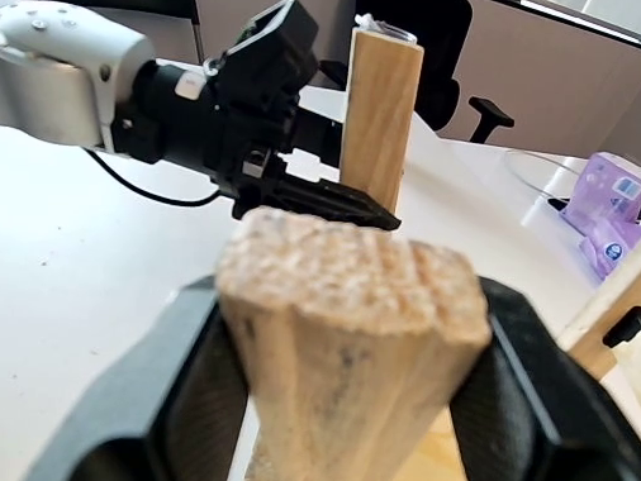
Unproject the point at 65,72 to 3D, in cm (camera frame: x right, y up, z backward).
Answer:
(-11.7, 7.6, -18.7)

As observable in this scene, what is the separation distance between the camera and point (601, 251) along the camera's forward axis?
51.6 centimetres

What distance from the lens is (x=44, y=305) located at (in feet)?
0.963

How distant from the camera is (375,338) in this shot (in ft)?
0.203

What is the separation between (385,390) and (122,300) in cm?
29.4

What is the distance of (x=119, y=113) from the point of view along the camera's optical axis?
206 mm

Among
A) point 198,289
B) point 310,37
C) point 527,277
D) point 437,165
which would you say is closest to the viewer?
point 198,289

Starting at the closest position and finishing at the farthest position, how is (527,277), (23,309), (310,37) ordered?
(310,37)
(23,309)
(527,277)

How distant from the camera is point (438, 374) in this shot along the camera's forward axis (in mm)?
66

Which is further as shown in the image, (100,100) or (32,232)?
(32,232)

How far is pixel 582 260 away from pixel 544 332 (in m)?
0.527

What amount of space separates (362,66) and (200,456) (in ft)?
0.635

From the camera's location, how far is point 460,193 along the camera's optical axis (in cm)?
56.9

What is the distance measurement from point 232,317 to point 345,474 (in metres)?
0.055

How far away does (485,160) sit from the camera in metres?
0.688

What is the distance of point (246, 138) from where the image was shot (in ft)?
0.673

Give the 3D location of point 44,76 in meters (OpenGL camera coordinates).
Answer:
(-0.125, 0.074, -0.185)

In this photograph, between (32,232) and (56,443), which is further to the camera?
(32,232)

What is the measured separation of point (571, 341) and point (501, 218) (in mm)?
347

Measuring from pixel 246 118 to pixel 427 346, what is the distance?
0.170 metres

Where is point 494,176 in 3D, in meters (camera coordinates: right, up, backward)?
(0.293, 0.107, -0.641)

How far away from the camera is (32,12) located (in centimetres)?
18.8

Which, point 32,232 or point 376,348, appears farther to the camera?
point 32,232
